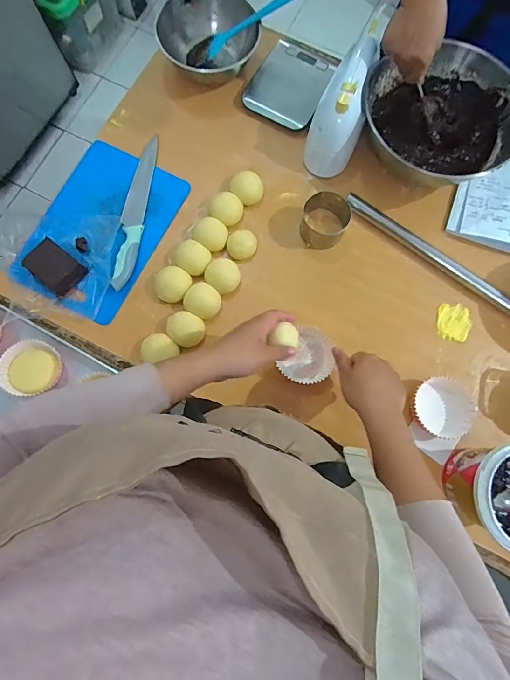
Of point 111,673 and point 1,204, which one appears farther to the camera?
point 1,204

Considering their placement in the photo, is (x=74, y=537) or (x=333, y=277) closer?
(x=74, y=537)

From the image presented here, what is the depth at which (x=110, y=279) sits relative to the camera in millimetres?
602

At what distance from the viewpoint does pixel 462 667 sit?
166 mm

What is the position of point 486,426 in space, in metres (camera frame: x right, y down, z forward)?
(0.376, 0.140, 0.592)

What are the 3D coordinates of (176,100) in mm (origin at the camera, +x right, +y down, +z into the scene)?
(-150, -457, 698)

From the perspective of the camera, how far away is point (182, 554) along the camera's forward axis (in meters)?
0.178

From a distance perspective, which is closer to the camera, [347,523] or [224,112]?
[347,523]

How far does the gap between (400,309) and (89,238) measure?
54.8 cm

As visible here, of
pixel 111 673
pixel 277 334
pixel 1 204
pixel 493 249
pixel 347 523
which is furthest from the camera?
pixel 1 204

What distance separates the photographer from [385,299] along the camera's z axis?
62.2 centimetres

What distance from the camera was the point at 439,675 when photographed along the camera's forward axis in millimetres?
155

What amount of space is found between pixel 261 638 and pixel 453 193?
738 millimetres

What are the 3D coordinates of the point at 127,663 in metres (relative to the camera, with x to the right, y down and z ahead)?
(-0.049, 0.125, 0.141)

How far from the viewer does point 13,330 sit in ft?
2.062

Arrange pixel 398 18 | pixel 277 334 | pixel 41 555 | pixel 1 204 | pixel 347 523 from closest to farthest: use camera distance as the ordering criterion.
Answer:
pixel 41 555, pixel 347 523, pixel 277 334, pixel 398 18, pixel 1 204

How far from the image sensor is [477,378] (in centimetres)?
60.2

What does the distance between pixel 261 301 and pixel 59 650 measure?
21.01 inches

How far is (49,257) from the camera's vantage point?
0.585 m

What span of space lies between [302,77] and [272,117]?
0.330 feet

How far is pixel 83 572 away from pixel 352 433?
48.2 cm

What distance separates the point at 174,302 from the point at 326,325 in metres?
0.259

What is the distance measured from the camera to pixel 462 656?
0.169 meters
